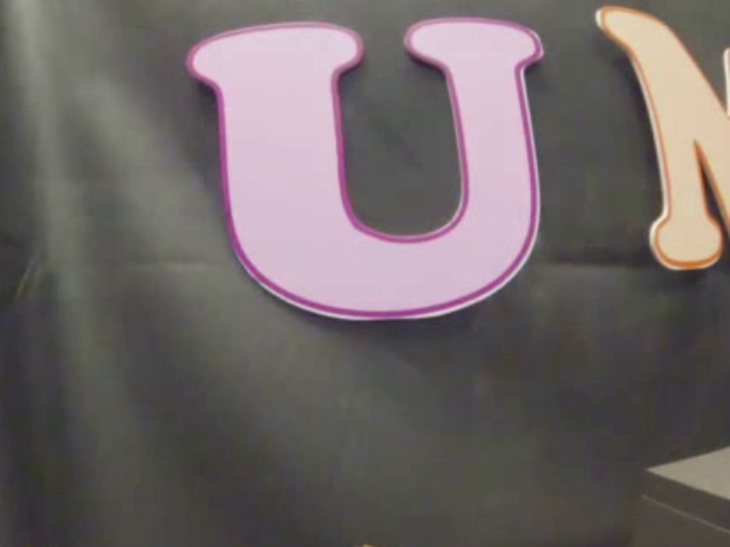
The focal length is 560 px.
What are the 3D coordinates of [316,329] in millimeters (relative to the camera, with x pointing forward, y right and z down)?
(441, -38, 51)

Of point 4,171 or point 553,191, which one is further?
point 553,191

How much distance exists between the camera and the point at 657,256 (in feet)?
1.442

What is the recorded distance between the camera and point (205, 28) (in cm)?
44.3

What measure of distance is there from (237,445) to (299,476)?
0.058 m

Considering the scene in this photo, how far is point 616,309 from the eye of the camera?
466 mm

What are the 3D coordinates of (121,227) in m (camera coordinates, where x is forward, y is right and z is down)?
(0.429, -0.197, -0.047)

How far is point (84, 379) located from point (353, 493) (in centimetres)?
24.9

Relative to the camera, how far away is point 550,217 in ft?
1.506

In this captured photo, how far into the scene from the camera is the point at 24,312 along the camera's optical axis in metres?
0.381

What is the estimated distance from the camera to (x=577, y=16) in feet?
1.542

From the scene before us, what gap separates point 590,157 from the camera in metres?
0.462

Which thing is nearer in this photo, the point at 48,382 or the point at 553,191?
the point at 48,382

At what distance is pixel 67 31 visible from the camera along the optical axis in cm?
43.2

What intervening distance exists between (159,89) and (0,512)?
423 mm

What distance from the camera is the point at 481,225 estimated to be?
452 millimetres

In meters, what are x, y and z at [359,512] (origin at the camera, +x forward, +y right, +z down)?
(0.424, 0.004, 0.223)

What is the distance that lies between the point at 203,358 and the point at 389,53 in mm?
335

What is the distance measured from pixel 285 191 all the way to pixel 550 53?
0.289 meters

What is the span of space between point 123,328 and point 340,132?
25.6cm
